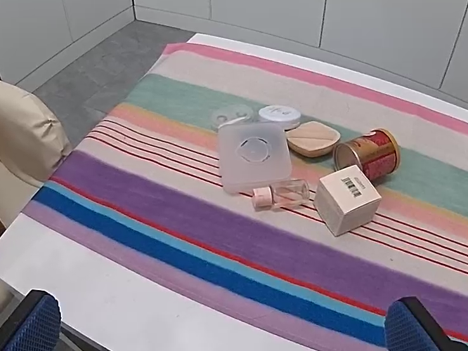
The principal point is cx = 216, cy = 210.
xyz of the beige compact relative to the camera, in cm, axes x right, y down, z forward.
(11.3, -5.3, 46.7)
